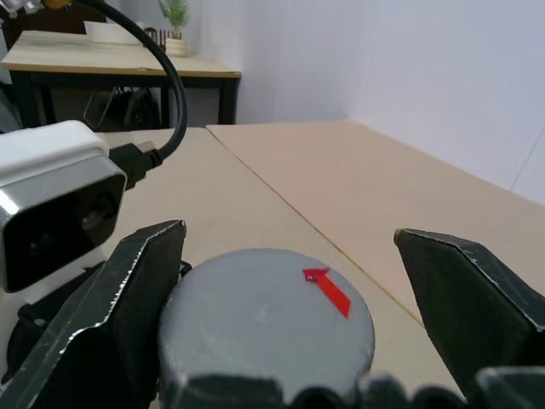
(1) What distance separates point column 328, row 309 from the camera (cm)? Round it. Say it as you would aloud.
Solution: Seven centimetres.
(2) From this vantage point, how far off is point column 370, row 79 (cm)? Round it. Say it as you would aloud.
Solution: Seventy-nine centimetres.
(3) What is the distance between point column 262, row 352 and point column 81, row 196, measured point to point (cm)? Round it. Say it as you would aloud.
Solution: Eight centimetres.
